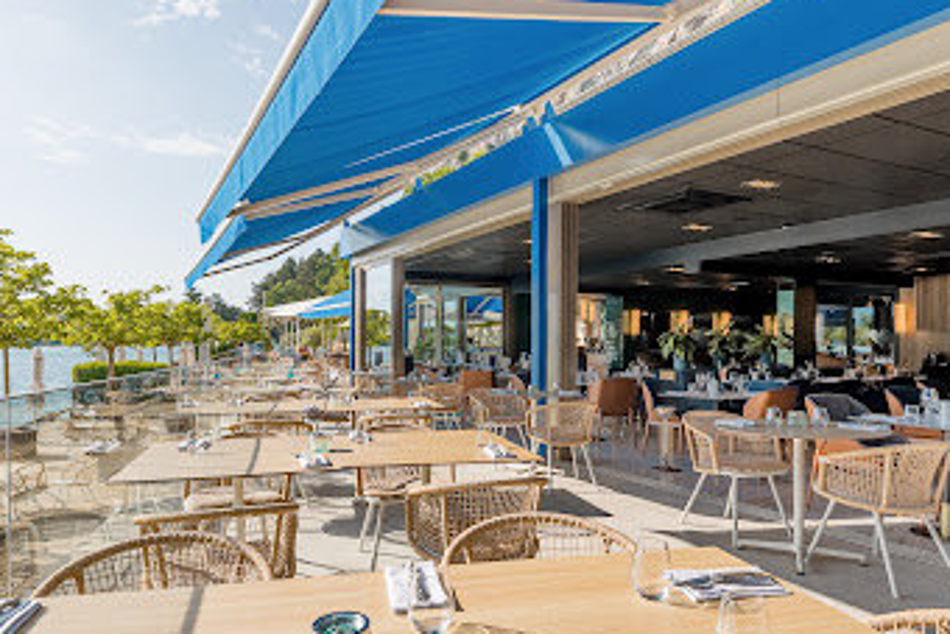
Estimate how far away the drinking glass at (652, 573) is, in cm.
170.8
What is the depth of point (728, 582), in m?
1.708
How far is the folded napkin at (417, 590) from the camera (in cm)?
163.2
